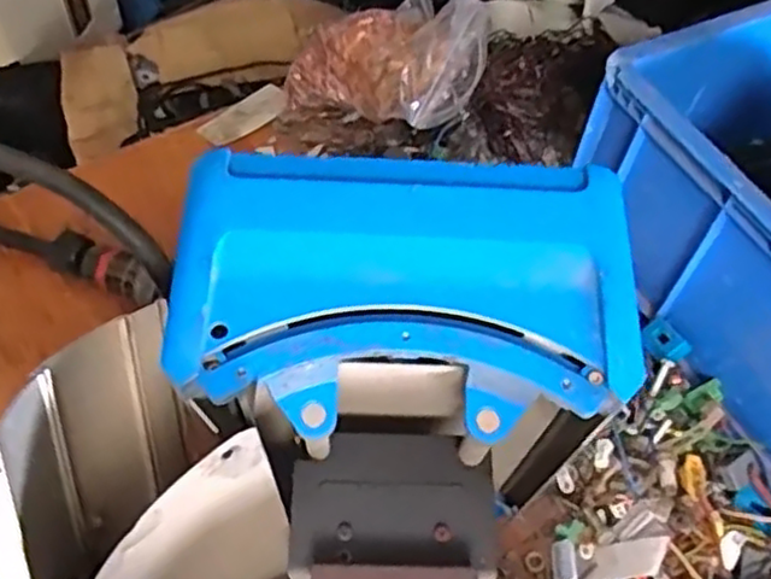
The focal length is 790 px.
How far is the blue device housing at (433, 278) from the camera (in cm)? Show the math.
Endpoints: (171, 293), (639, 314)
Actual size ≈ 23.1 cm
Size in the image = √((639 − 171)² + (314 − 293)²) = 468 px
Depth = focal length × actual size ÷ size in the image = 790 × 23.1 ÷ 468 = 39.0 cm
